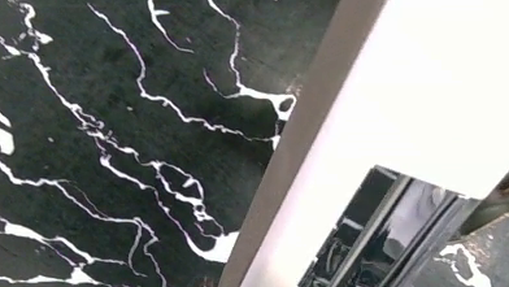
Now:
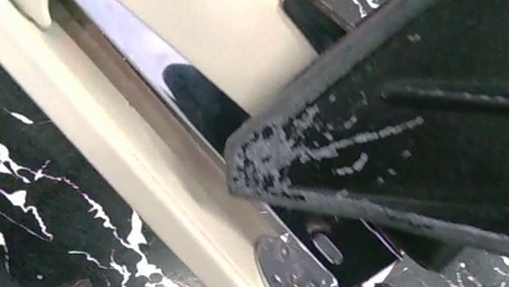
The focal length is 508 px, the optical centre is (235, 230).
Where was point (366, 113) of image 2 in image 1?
out of view
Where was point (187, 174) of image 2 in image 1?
out of view
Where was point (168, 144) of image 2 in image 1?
out of view
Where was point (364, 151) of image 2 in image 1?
out of view
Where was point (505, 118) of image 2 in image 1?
out of view
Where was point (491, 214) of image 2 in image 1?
out of view
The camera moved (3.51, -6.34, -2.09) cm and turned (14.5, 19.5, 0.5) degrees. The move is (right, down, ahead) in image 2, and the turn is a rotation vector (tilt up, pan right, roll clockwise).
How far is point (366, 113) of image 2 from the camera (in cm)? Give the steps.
In image 1: out of view, so can't triangulate
Depth ≈ 8.7 cm
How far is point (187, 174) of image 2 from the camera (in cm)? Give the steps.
In image 1: out of view, so can't triangulate
Depth ≈ 11.6 cm
